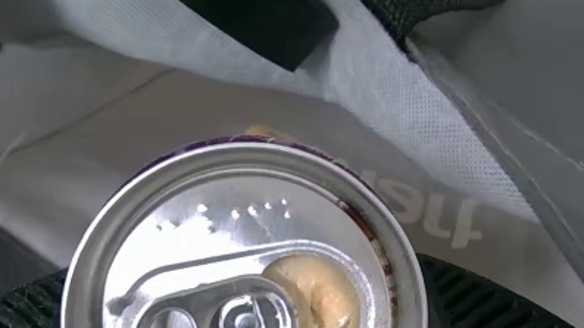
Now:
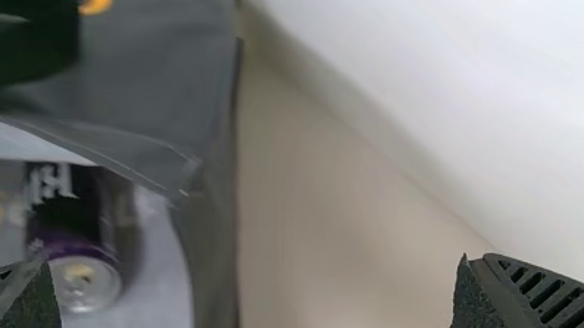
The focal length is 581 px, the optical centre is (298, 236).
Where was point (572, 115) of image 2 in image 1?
out of view
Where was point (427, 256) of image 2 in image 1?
out of view
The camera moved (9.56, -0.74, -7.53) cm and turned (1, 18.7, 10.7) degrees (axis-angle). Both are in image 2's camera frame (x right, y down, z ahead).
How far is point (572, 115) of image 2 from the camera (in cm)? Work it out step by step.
Same point in image 1: out of view, so can't triangulate
Depth ≈ 32.8 cm
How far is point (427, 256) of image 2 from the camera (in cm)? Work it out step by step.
Same point in image 1: out of view, so can't triangulate
Depth ≈ 44.3 cm
